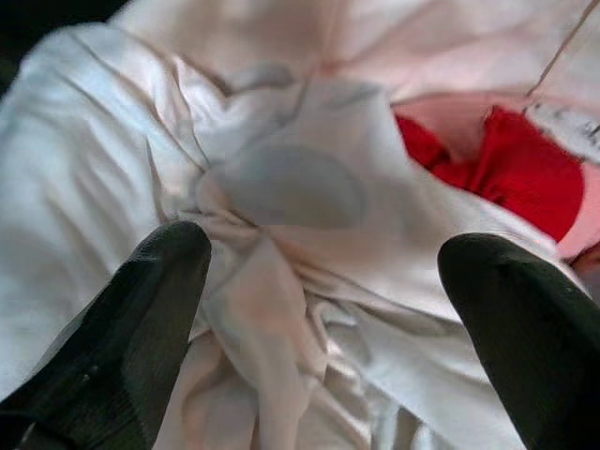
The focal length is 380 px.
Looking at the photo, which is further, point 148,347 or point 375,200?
point 375,200

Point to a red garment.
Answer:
(516, 173)

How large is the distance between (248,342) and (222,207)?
51 millimetres

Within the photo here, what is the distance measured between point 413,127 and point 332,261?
3.23 inches

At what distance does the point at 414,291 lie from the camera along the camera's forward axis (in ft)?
0.436

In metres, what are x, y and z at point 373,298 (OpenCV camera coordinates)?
(0.027, 0.028, 0.137)

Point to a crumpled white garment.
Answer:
(282, 197)

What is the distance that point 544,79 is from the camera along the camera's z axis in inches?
8.40

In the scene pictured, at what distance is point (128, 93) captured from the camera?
13.8cm

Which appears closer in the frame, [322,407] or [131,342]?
[131,342]

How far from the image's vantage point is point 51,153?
0.410ft

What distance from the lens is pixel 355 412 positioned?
0.132 metres

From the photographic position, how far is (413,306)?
133 millimetres

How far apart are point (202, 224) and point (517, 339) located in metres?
0.102

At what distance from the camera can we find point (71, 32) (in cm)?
13.0

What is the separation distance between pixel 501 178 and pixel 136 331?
0.146m

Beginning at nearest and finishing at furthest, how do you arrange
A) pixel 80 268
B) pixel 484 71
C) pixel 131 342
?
1. pixel 131 342
2. pixel 80 268
3. pixel 484 71

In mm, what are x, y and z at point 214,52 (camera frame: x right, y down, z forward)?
(-35, -70, 159)

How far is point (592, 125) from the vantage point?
21.4 centimetres
